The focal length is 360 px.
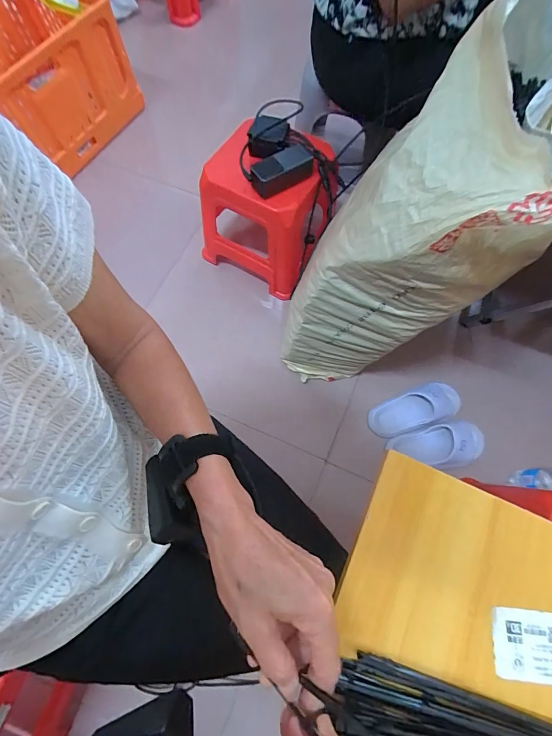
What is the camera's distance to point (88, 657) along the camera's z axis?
0.380 m

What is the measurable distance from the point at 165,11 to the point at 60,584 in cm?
154.1

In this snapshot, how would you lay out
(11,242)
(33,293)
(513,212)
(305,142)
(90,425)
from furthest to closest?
(305,142) > (513,212) > (90,425) > (33,293) > (11,242)

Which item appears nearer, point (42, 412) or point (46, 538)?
point (42, 412)

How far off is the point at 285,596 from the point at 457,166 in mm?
479

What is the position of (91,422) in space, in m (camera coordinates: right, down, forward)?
(-0.143, 0.042, 0.277)

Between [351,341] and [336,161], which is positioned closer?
[351,341]

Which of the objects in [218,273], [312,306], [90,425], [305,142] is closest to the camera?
[90,425]

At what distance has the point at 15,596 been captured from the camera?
0.926 feet

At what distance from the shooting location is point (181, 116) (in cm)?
121.4

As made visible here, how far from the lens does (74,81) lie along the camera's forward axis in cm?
94.0

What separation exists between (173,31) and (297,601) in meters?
1.564

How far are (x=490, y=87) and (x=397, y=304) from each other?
0.282 m

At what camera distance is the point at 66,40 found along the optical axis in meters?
0.849

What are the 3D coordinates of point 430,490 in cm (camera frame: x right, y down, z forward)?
(14.1, 11.2, 32.5)

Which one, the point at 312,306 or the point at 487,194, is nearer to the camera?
the point at 487,194

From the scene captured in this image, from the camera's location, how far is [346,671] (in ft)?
0.908

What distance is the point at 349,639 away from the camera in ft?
0.938

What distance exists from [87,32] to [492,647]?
1.315m

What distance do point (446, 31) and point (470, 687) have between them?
3.772 feet

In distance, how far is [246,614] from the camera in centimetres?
21.8

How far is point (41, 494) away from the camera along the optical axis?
263mm

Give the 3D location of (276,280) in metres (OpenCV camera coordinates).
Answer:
(0.001, -0.229, 0.935)
